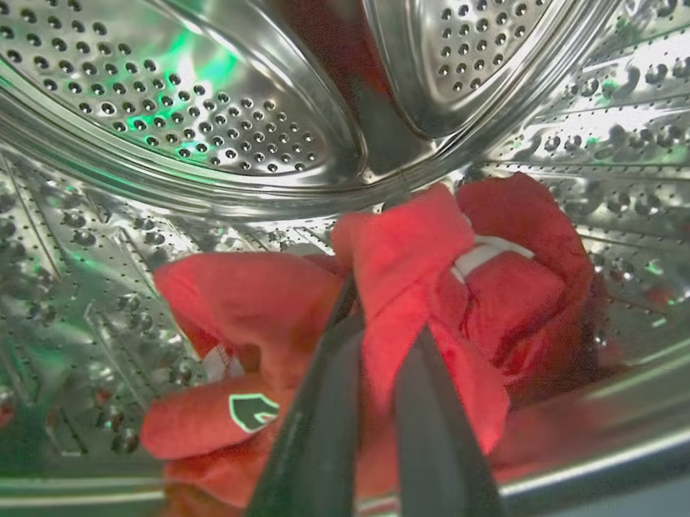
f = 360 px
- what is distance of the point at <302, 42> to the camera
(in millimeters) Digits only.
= 284
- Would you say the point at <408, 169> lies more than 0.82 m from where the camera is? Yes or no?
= No.
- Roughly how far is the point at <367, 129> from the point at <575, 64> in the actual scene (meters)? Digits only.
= 0.19
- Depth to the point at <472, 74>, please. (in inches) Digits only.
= 12
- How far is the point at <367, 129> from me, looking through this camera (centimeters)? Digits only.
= 35
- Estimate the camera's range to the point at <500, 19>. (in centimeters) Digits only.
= 28
